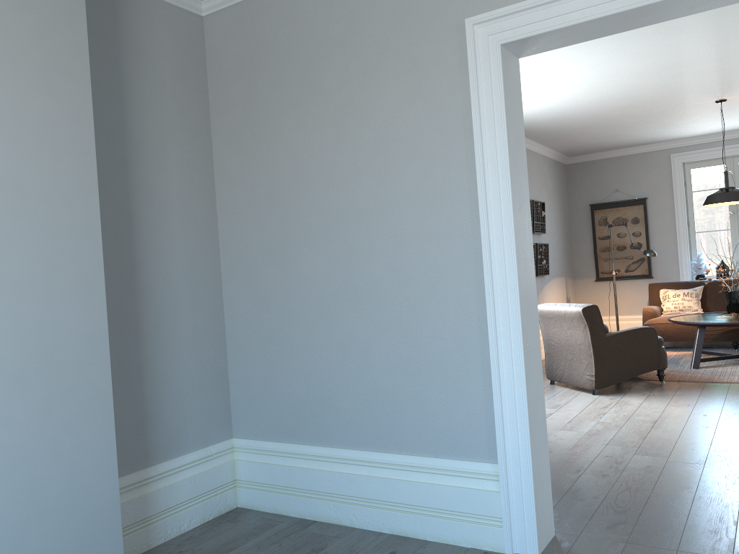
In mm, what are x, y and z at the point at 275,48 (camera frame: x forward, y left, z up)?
(3226, 475, 1130)

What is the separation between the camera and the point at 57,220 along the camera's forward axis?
2.40m

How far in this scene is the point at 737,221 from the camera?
27.7 ft

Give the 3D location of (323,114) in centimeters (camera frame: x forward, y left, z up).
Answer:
(308, 22, 76)

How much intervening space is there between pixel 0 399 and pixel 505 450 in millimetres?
1887

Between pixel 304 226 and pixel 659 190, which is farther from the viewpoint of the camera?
pixel 659 190

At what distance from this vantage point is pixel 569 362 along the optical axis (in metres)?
5.90

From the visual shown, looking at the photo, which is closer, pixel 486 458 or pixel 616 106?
pixel 486 458

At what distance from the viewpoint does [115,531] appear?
252 centimetres

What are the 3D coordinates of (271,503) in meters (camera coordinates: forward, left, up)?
(3.28, 0.50, -1.18)

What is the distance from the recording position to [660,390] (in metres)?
5.58

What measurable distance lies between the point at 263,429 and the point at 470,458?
1.17m

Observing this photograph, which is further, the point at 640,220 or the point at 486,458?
the point at 640,220

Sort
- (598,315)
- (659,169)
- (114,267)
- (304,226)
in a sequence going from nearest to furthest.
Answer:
(114,267) < (304,226) < (598,315) < (659,169)

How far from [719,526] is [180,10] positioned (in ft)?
11.6

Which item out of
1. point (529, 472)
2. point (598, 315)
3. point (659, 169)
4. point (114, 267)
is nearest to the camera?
point (529, 472)

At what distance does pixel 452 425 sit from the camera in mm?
2768

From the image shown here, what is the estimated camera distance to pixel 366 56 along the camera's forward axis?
2941 mm

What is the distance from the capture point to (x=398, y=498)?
2.87m

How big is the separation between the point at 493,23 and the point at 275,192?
4.36 ft

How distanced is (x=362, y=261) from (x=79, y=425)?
1363 mm

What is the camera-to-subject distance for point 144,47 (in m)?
3.14

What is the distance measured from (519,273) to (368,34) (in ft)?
4.26
